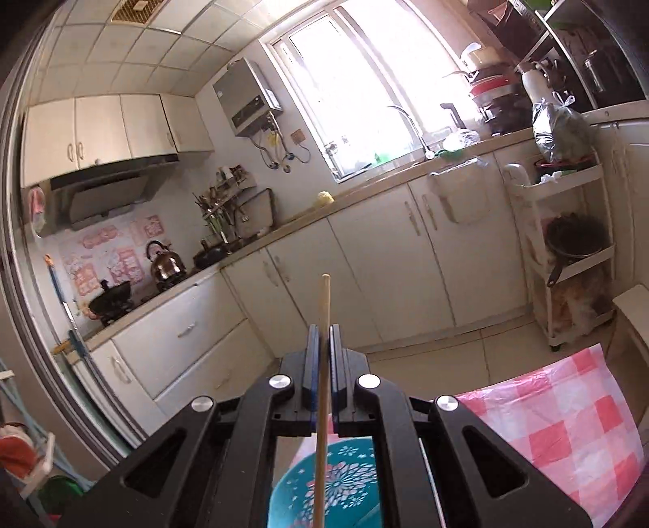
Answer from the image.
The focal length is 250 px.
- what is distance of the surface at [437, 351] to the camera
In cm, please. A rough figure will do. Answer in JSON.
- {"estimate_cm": 104}
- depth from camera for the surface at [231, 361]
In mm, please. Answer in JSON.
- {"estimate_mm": 1282}
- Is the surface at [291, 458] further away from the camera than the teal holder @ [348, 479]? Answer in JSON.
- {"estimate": true}
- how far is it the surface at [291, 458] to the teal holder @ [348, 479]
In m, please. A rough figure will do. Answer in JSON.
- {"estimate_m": 0.86}
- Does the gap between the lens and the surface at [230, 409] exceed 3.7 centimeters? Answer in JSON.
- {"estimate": true}
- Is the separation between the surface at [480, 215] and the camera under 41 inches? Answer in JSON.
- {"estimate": true}
